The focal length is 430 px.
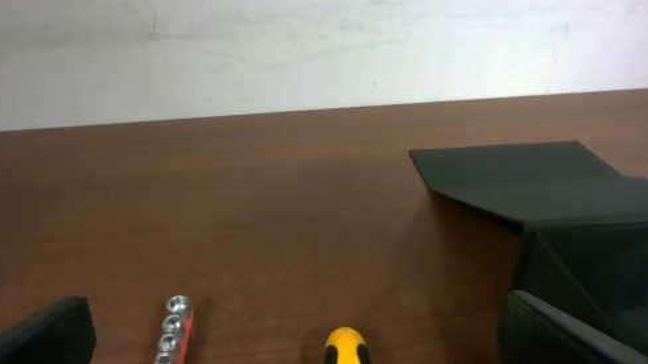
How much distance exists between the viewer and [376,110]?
1.990ft

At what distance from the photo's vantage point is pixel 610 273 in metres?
0.286

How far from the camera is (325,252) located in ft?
1.191

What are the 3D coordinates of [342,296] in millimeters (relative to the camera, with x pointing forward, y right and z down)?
(324, 13, 85)

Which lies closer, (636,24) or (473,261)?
(473,261)

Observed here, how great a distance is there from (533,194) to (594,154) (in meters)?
0.146

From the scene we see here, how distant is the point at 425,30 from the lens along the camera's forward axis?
57.3cm

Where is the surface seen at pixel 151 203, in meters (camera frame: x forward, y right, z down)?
(0.421, -0.174, 0.022)

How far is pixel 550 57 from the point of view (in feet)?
2.022

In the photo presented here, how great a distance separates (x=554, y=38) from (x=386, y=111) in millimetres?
254

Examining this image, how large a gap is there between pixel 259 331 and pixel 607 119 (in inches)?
21.04

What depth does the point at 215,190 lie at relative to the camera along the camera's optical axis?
1.447ft

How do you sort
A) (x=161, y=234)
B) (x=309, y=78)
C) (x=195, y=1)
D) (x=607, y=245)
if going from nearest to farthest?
(x=607, y=245) → (x=161, y=234) → (x=195, y=1) → (x=309, y=78)

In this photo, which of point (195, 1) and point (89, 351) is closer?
point (89, 351)

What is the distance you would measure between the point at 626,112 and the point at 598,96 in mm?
55

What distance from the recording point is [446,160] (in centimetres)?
48.9

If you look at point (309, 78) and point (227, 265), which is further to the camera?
point (309, 78)

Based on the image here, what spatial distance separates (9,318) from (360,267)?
0.870ft

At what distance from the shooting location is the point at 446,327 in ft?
0.987

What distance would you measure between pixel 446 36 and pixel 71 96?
1.678ft

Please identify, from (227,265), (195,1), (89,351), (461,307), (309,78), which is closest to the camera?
(89,351)

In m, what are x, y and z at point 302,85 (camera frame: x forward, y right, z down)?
(0.587, -0.030, -0.134)

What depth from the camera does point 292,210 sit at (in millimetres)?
413
